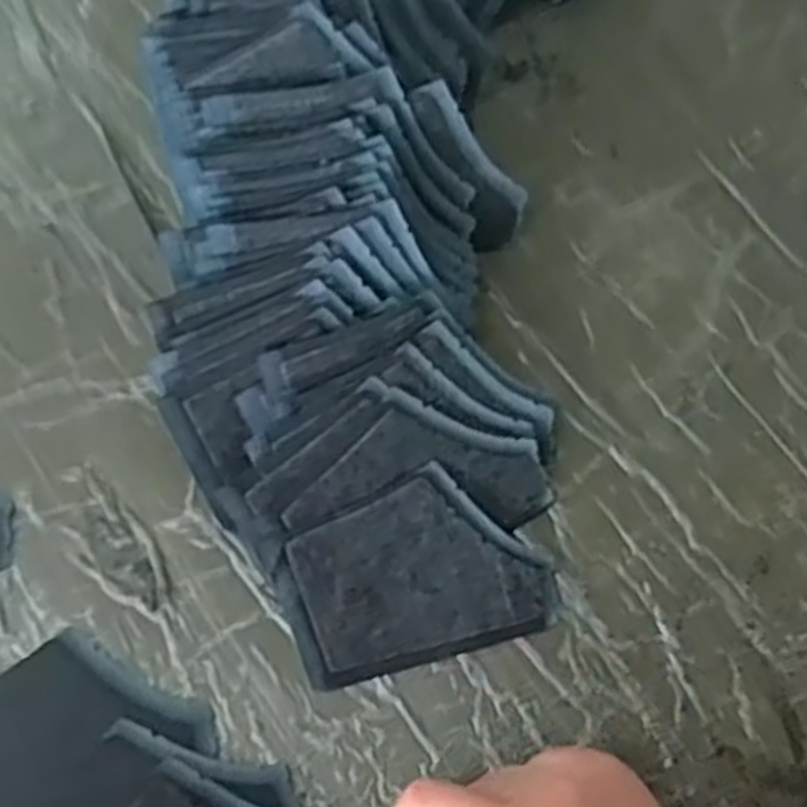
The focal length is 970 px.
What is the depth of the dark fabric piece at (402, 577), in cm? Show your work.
Edge pixels: (297, 637), (529, 548)
Real size ~ 9.8 cm
Apparent size = sqrt((529 - 297)**2 + (637 - 548)**2) = 248 px
Distance from the camera = focal length * real size / apparent size = 970 * 9.8 / 248 = 38.3 cm
